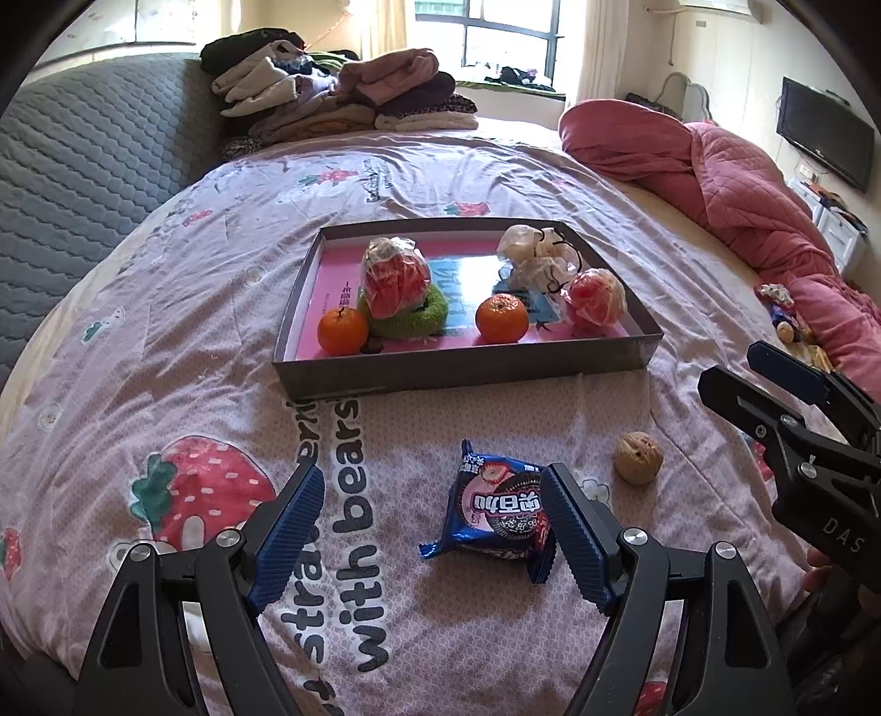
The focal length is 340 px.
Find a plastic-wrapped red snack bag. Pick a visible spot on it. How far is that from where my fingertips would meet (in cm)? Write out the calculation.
Where the fingertips would meet: at (434, 466), depth ≈ 13.1 cm
Plastic-wrapped red snack bag: at (396, 274), depth ≈ 23.7 cm
Ahead = object depth - fingertip depth = 23.7 - 13.1 = 10.6 cm
Right of the fingertips ≈ -2.8 cm
Down from the fingertips ≈ -11.0 cm
Straight-line distance = √(ahead² + right² + down²) = √(10.6² + (-2.8)² + (-11.0)²) = 15.5 cm
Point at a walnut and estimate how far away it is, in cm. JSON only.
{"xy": [637, 453], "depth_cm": 17.8}
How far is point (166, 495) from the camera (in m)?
0.162
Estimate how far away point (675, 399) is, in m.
0.227
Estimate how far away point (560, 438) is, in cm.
20.7
